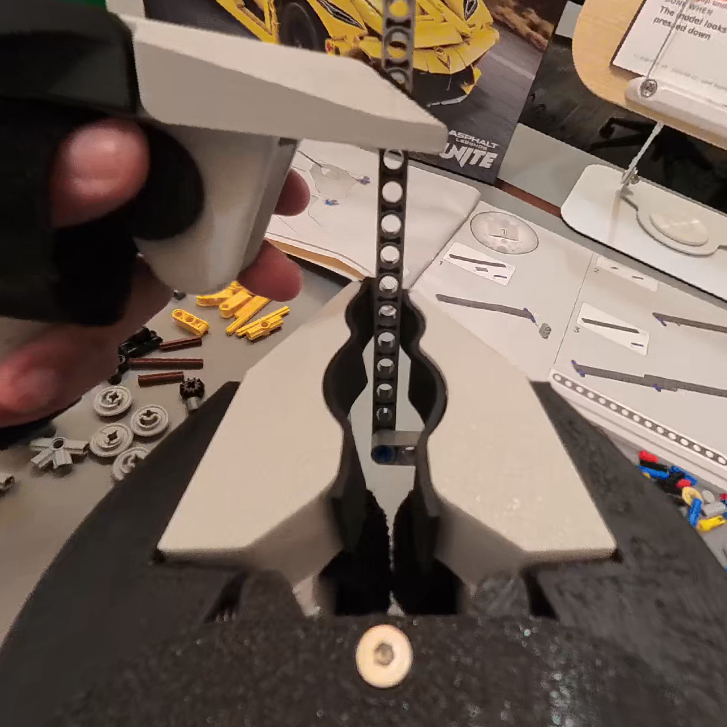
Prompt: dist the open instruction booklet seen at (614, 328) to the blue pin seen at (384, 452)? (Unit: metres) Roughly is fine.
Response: In the real scene, the open instruction booklet seen at (614, 328) and the blue pin seen at (384, 452) are separated by 0.29 m, point to point.

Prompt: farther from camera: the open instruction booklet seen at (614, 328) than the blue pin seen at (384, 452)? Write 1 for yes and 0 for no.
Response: 1

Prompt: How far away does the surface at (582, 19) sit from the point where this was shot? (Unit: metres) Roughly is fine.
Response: The surface at (582, 19) has a depth from the camera of 0.34 m.

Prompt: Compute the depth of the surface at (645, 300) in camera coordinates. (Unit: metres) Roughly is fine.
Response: The estimated depth of the surface at (645, 300) from the camera is 0.37 m.

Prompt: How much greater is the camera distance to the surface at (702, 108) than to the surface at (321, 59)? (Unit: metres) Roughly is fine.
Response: The extra depth of the surface at (702, 108) over the surface at (321, 59) is 0.21 m.

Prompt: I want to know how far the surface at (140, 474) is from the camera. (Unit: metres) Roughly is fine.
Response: The range from the camera to the surface at (140, 474) is 0.08 m.

